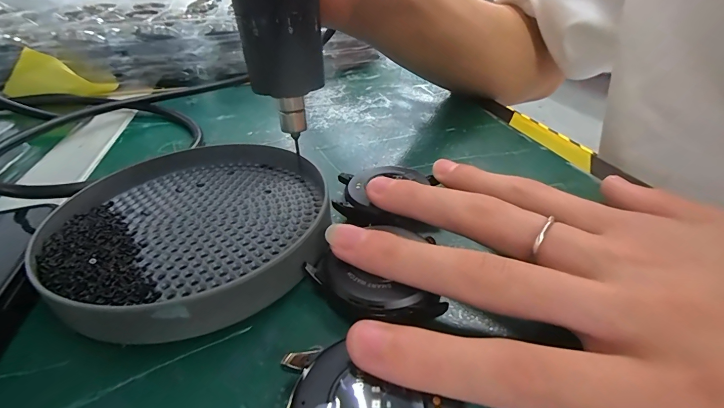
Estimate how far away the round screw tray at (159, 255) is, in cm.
15.5
